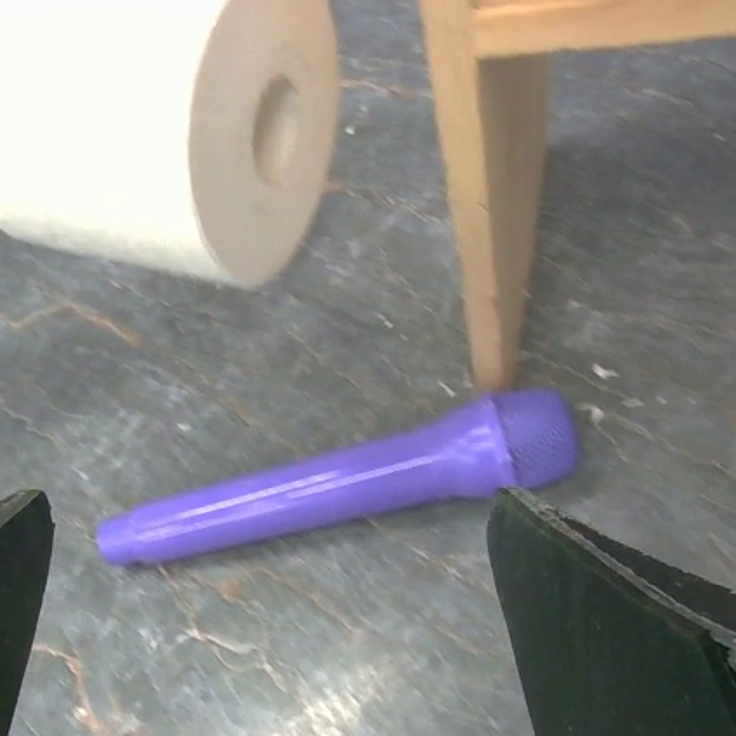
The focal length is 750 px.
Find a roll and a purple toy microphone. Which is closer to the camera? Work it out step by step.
Roll: at (139, 124), depth ≈ 21.1 cm
Purple toy microphone: at (502, 445), depth ≈ 31.9 cm
Comparison: 21.1 < 31.9
Closer to the camera: roll
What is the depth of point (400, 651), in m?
0.331
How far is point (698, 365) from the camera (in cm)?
36.2
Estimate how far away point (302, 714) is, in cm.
32.9
